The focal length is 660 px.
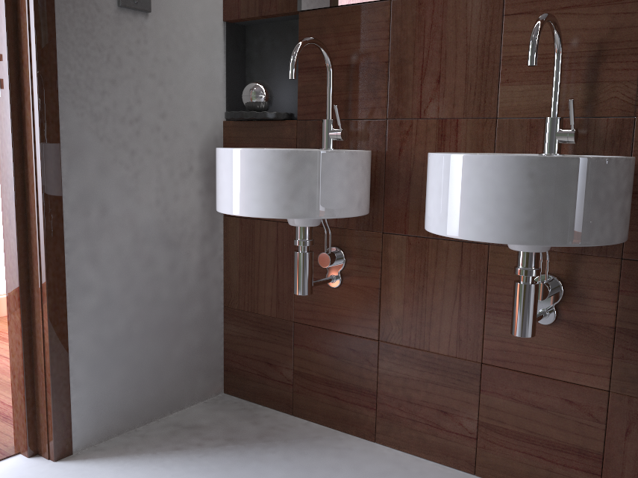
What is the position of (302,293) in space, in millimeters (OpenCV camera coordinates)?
(-46, 153, 1849)

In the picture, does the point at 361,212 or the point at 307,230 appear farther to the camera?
the point at 307,230

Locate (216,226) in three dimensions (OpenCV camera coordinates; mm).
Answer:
(-347, -43, 2229)

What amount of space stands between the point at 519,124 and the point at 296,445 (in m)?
1.10

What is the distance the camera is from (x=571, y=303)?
159cm

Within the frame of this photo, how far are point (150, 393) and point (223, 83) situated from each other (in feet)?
3.38

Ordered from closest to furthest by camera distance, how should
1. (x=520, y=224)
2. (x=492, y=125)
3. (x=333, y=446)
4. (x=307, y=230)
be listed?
(x=520, y=224), (x=492, y=125), (x=307, y=230), (x=333, y=446)

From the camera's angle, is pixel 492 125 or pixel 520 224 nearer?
pixel 520 224

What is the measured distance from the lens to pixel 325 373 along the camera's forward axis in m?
2.06

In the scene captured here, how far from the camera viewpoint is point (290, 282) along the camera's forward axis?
2.10 meters

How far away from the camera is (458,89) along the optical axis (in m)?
1.71

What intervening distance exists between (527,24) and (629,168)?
0.50m

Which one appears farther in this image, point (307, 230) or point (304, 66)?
point (304, 66)

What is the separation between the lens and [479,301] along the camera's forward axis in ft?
5.68

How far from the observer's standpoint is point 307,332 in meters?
2.08

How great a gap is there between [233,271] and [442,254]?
784 mm

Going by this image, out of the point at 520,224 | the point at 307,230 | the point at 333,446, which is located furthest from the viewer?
the point at 333,446

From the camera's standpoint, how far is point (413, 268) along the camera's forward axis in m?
1.84

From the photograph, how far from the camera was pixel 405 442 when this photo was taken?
191 centimetres

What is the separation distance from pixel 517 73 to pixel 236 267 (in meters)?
1.10

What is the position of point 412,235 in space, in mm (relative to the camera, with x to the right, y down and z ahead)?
(257, -10, 1830)

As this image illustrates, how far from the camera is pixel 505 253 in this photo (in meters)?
1.68

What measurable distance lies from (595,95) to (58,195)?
135 centimetres
